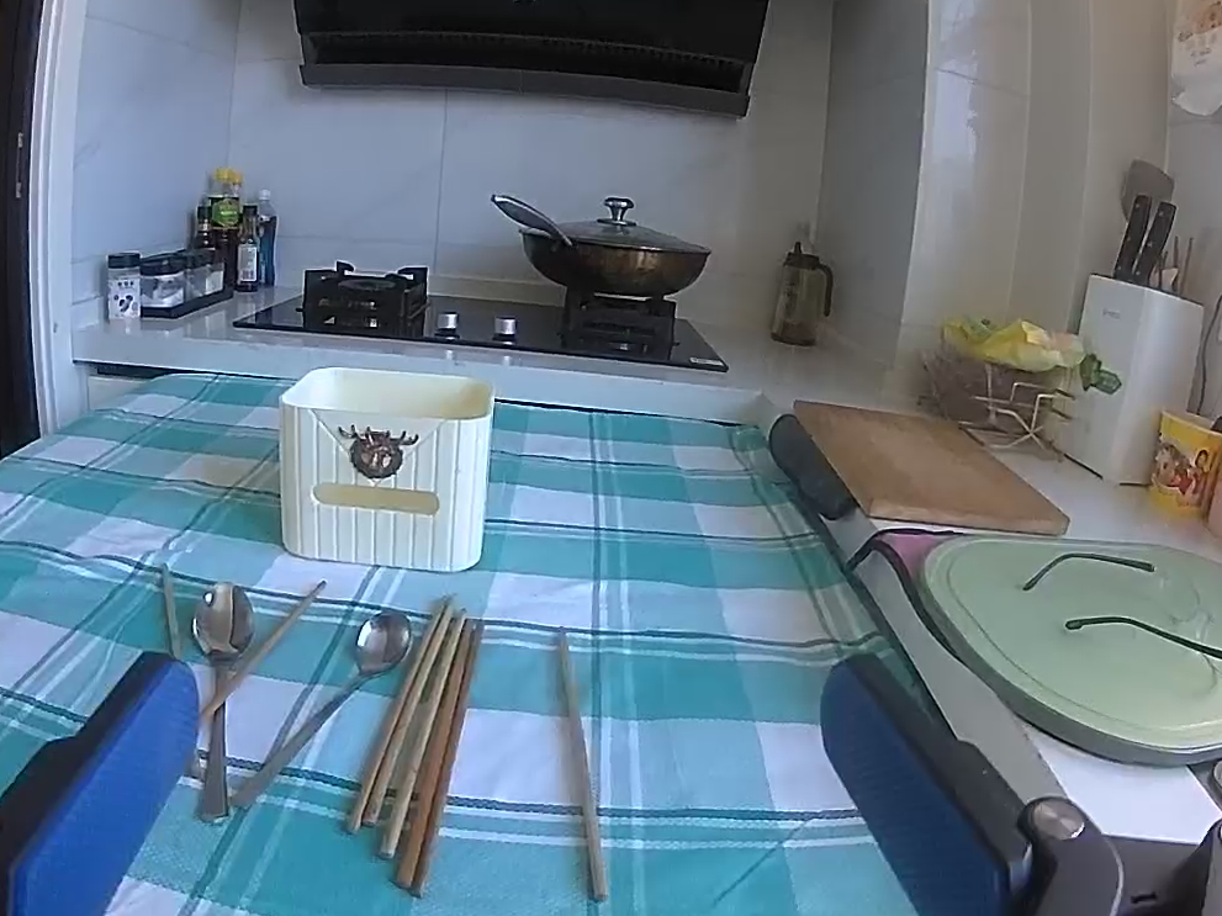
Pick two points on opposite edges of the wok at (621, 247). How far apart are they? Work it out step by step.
Real span ≈ 29.7 cm
Edge pixels: (523, 245), (708, 249)
Span in the image = √((708 − 523)² + (249 − 245)²) = 185 px
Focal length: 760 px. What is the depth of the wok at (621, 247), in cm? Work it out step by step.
Distance from the camera = focal length × real span ÷ span in the image = 760 × 29.7 ÷ 185 = 122.0 cm
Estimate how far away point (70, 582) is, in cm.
49.6
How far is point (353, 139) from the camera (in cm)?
147.6
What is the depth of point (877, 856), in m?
0.307
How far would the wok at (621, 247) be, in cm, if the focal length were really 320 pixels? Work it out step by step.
Distance from the camera = focal length × real span ÷ span in the image = 320 × 29.7 ÷ 185 = 51.4 cm
